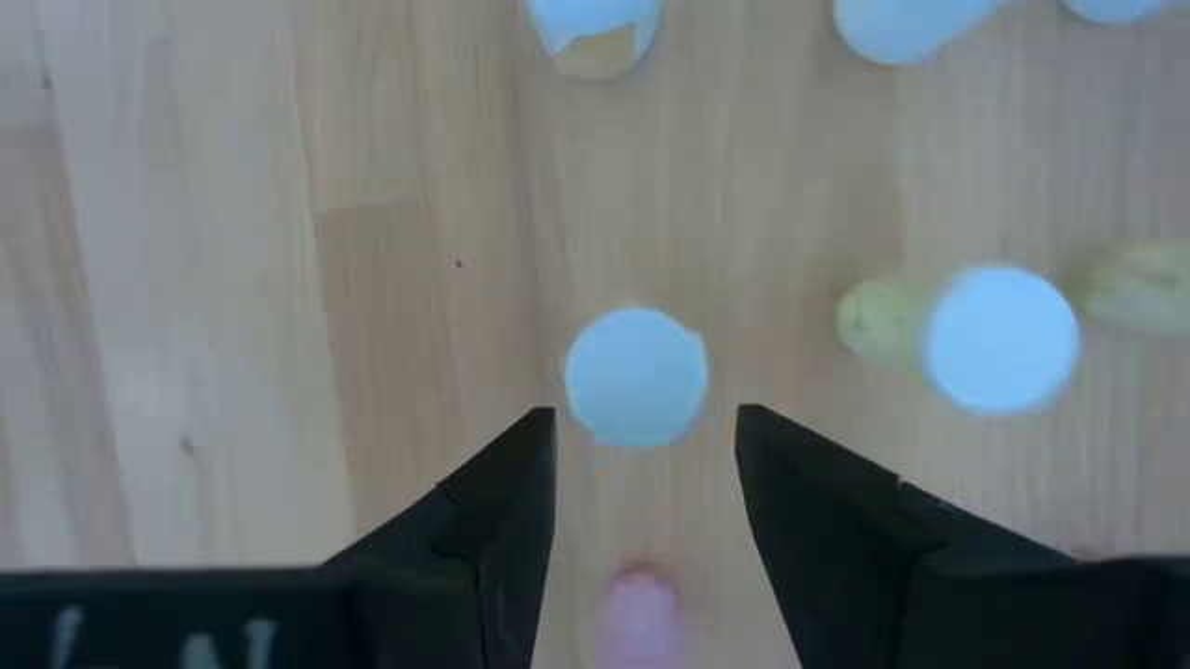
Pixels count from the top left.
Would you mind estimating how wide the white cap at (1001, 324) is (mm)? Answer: My estimate is 27 millimetres.
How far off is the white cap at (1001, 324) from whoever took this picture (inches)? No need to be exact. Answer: Depth: 4 inches.
